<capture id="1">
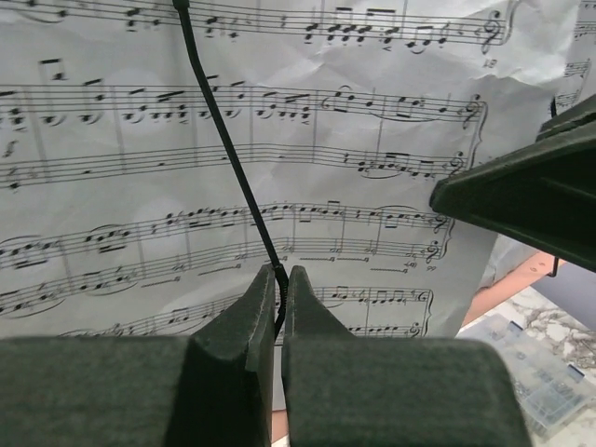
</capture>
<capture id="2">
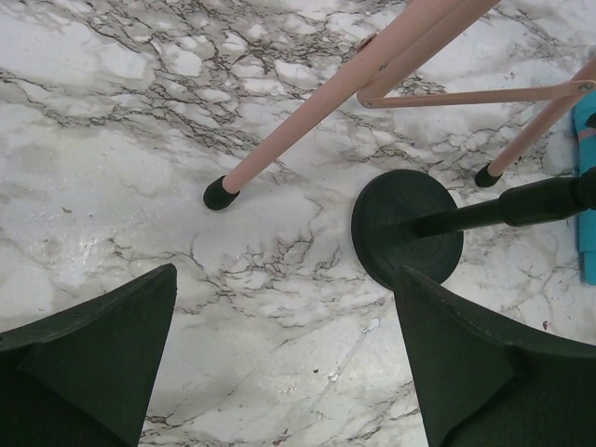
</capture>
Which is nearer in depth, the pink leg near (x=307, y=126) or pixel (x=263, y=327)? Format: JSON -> {"estimate": "pink leg near (x=307, y=126)"}
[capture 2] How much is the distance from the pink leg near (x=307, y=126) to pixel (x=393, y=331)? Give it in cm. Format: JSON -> {"estimate_cm": 19.7}
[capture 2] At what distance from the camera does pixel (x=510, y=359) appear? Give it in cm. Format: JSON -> {"estimate_cm": 6.7}
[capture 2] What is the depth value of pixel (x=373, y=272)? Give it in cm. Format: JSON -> {"estimate_cm": 30.3}
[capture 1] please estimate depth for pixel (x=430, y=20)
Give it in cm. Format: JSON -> {"estimate_cm": 12.9}
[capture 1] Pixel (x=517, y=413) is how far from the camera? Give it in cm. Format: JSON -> {"estimate_cm": 2.9}
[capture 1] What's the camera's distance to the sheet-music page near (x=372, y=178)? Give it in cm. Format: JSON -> {"estimate_cm": 14.7}
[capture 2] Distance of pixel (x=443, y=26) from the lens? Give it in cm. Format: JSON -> {"estimate_cm": 21.8}
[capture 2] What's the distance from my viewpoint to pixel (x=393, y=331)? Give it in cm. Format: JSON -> {"estimate_cm": 31.0}
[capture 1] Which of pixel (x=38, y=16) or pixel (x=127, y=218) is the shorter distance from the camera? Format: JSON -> {"estimate": "pixel (x=38, y=16)"}
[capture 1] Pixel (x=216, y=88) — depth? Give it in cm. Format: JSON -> {"estimate_cm": 12.6}
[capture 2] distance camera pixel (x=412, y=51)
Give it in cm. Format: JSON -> {"estimate_cm": 24.4}
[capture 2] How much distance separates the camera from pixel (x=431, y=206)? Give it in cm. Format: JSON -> {"estimate_cm": 32.1}
